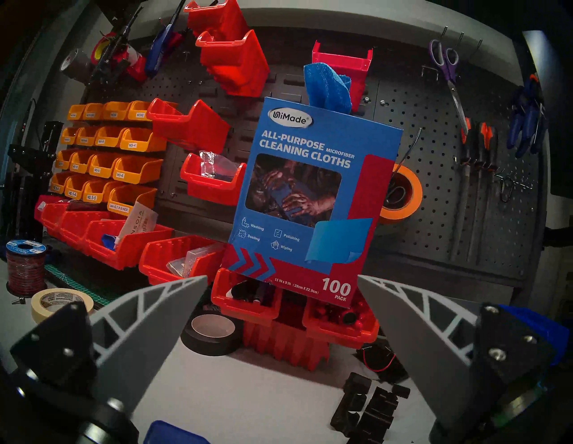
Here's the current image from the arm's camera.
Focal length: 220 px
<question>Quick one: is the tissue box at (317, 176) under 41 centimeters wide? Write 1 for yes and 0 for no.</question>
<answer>1</answer>
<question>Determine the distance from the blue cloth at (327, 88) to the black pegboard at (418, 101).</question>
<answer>I get 31.1 centimeters.</answer>
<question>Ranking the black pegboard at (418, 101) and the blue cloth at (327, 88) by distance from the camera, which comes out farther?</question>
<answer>I think the black pegboard.</answer>
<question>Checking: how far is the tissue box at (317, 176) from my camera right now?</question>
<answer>I'd estimate 26.7 centimeters.</answer>
